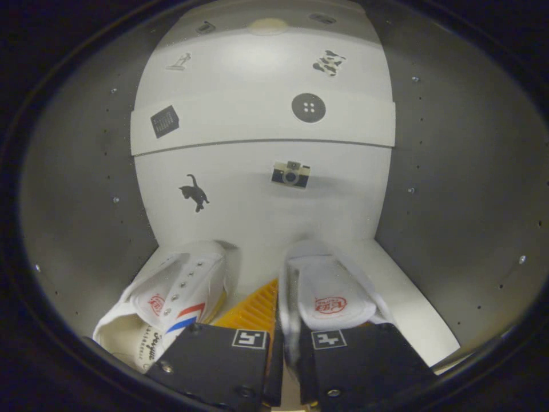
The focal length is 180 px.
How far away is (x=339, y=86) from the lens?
0.523ft

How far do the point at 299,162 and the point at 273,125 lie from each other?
0.06 meters

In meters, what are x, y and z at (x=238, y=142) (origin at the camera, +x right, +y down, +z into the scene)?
(-0.040, -0.078, 0.185)

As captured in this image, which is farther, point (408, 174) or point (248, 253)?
point (248, 253)

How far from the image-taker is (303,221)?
0.23 metres

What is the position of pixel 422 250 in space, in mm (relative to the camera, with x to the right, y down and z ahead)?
(155, 55, 142)

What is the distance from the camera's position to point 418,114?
0.13m

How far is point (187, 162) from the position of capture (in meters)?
0.19

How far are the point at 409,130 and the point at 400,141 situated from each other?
23 mm

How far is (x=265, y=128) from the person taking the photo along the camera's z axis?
0.18 metres

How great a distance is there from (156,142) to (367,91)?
0.27 metres

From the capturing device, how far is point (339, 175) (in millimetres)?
205

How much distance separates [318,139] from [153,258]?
10.88 inches

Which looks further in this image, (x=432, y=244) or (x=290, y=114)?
(x=290, y=114)

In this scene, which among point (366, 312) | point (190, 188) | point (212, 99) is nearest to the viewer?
point (366, 312)

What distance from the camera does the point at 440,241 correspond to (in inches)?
4.61

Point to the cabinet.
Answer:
(466, 189)

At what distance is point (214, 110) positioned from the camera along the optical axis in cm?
16.8
